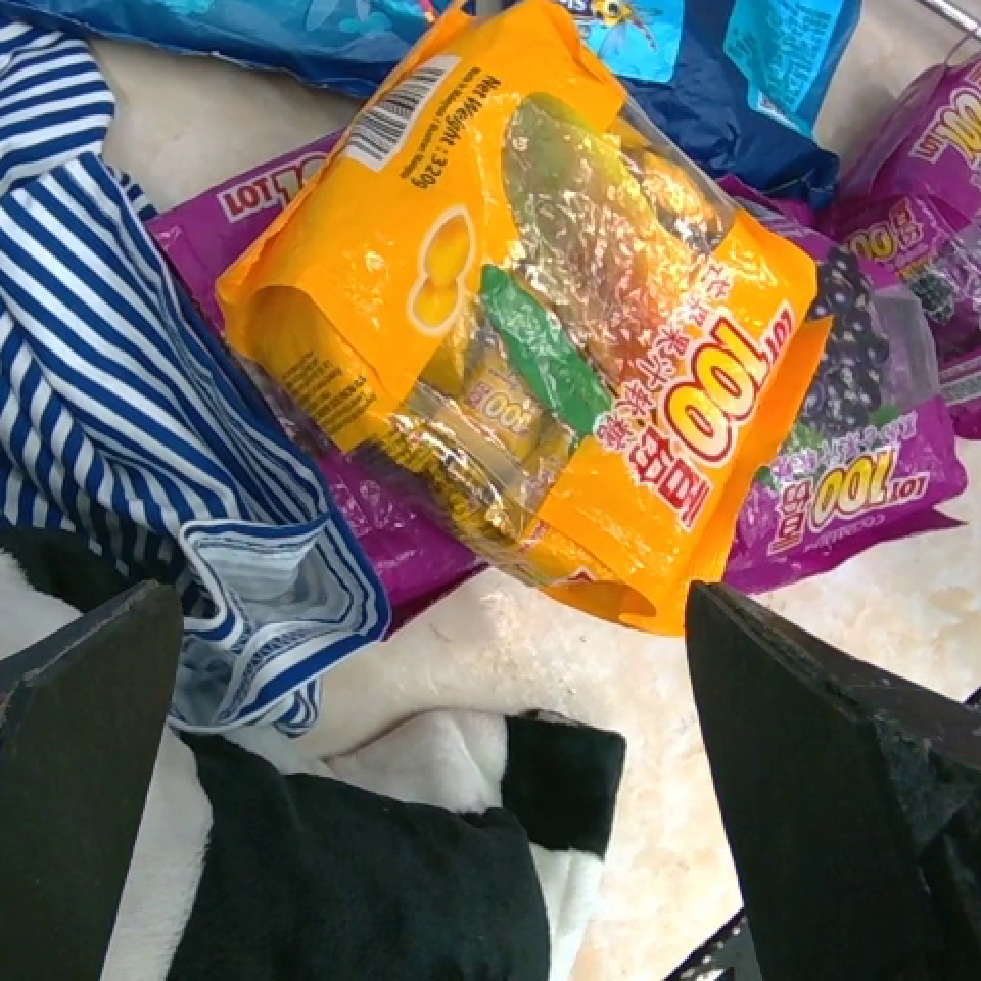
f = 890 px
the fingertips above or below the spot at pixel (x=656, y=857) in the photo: above
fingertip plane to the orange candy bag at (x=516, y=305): 12.3 cm
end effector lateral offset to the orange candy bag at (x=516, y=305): 2.4 cm to the right
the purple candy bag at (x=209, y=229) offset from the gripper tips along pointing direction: 16.2 cm
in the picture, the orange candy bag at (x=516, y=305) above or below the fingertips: above
